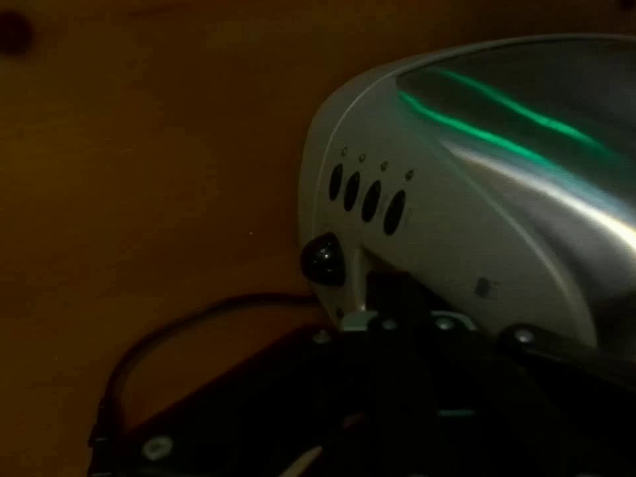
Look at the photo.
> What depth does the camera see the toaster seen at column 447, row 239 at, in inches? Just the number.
6.2
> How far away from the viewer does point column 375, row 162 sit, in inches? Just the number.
7.5
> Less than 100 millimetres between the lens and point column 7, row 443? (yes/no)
no
